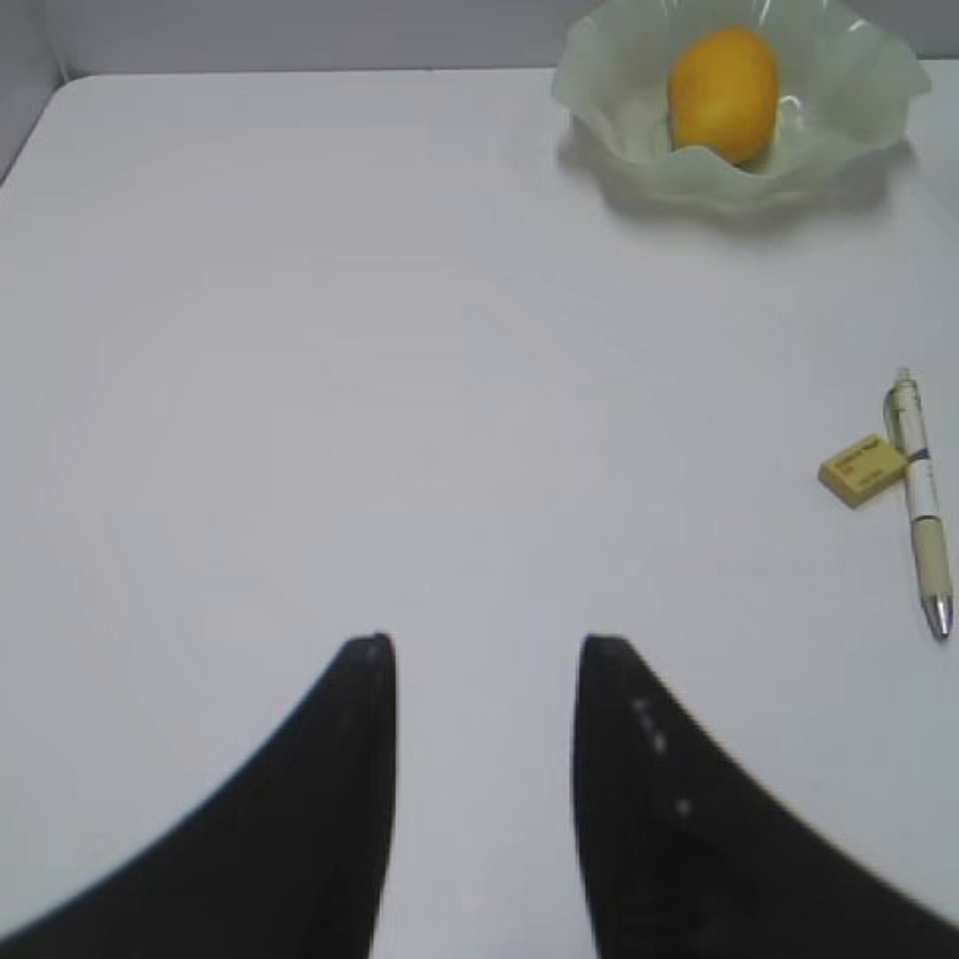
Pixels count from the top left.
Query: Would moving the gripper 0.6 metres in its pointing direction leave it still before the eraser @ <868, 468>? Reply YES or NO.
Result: NO
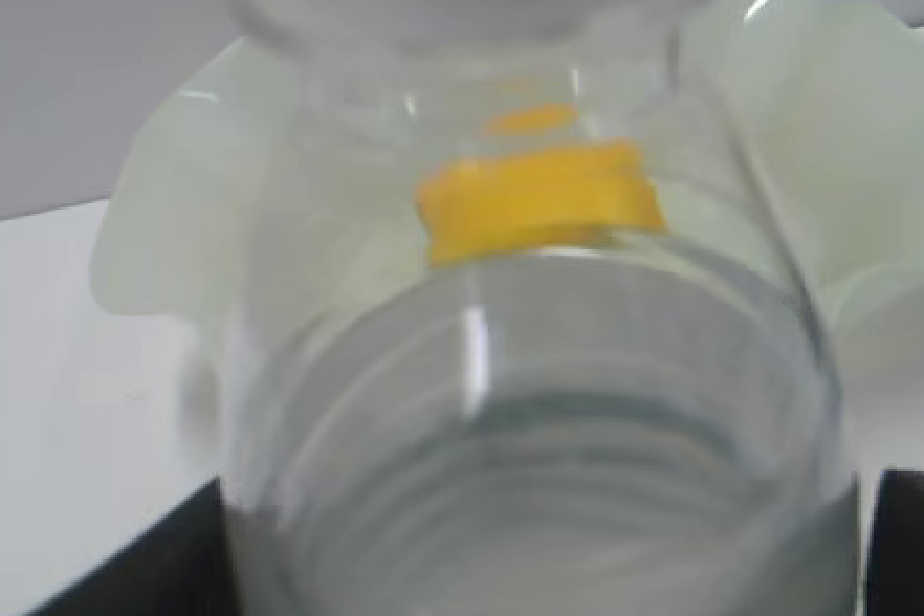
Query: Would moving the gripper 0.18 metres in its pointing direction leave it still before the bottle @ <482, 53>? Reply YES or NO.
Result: YES
